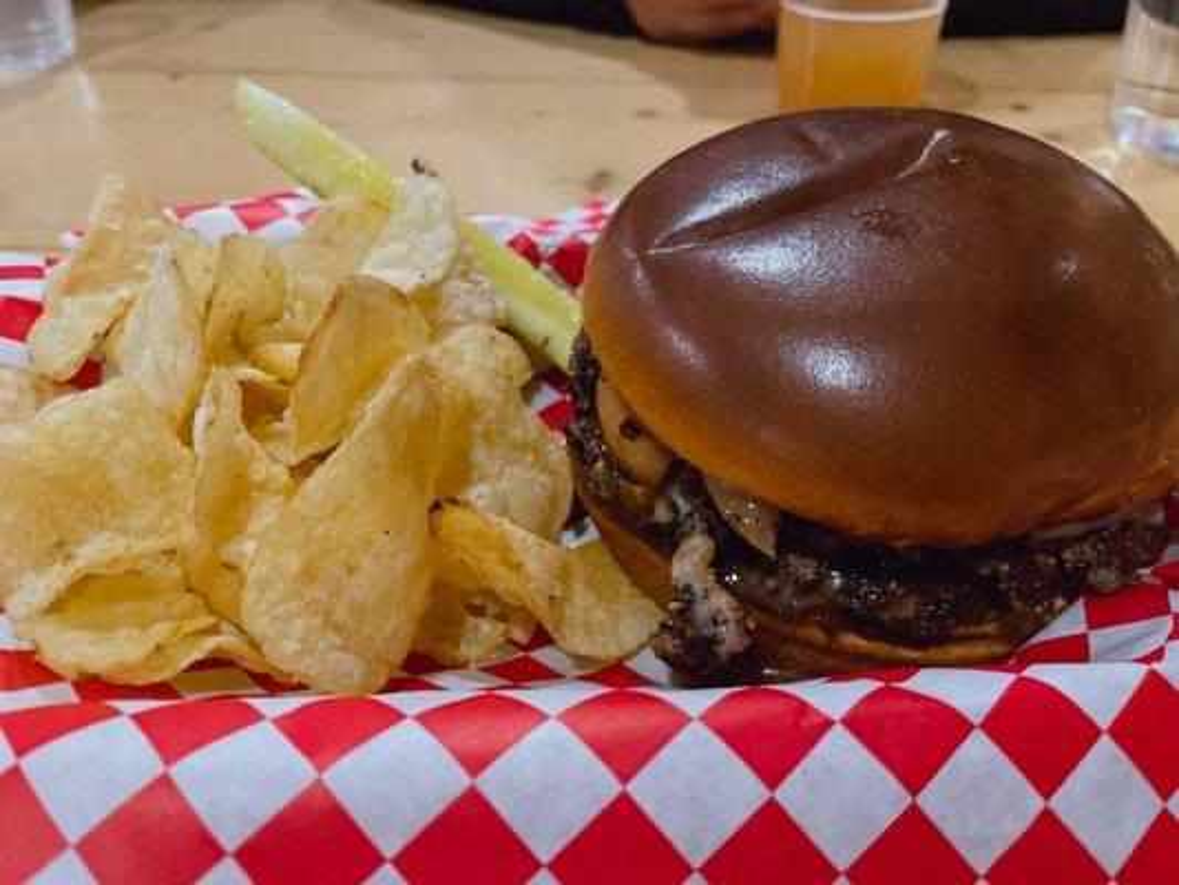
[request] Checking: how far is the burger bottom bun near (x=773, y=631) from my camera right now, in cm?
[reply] 37.9 centimetres.
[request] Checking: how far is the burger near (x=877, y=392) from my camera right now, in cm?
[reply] 35.8 centimetres.
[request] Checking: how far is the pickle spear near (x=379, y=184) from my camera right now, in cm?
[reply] 47.9 centimetres.
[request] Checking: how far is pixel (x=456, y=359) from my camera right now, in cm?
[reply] 41.5 centimetres.
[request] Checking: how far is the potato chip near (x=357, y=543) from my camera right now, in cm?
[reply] 37.6 centimetres.
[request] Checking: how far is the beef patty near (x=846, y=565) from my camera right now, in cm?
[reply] 37.4 centimetres.
